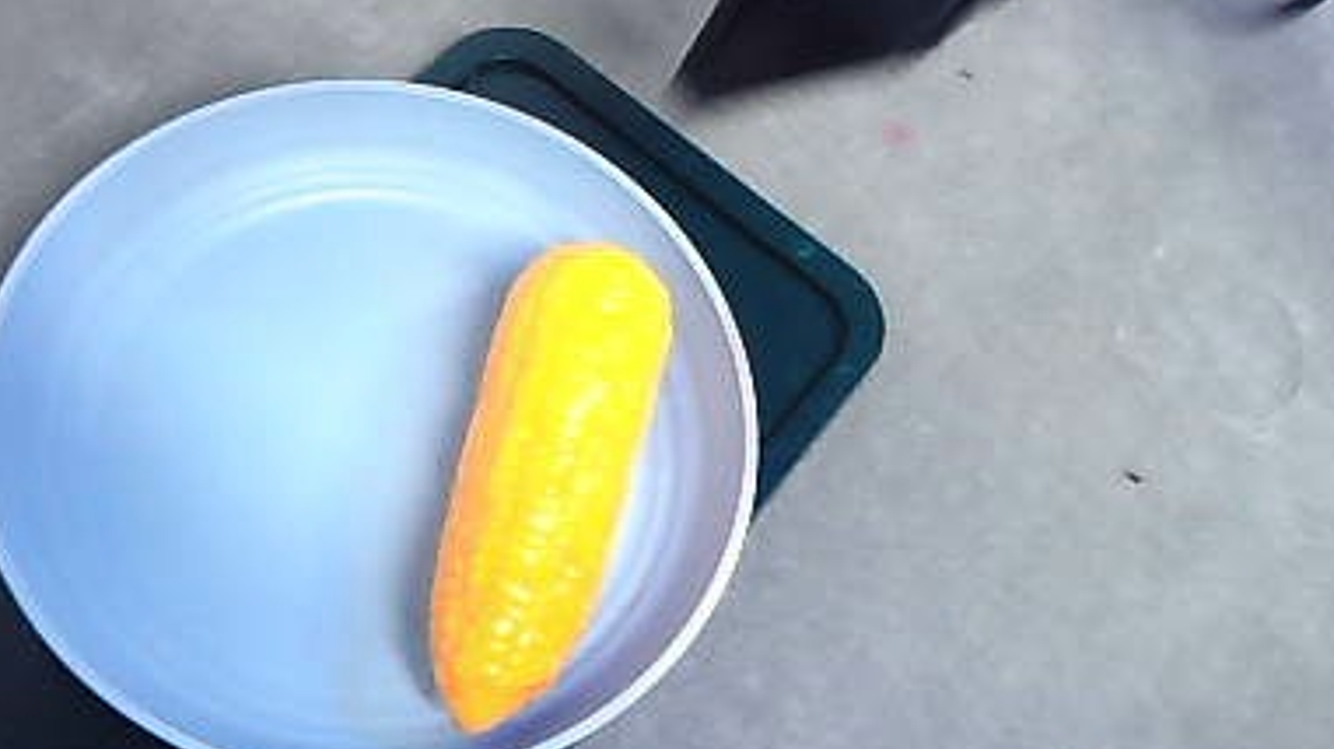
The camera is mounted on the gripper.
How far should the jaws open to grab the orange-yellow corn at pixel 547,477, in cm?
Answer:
4.7cm
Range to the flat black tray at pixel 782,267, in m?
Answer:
0.497m
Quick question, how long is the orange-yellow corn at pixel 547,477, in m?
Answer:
0.141m
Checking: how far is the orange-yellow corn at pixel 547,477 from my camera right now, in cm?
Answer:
41.4cm
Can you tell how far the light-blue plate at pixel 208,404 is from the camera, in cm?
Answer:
44.2cm
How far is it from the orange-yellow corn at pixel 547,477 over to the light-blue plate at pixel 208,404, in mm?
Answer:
103mm
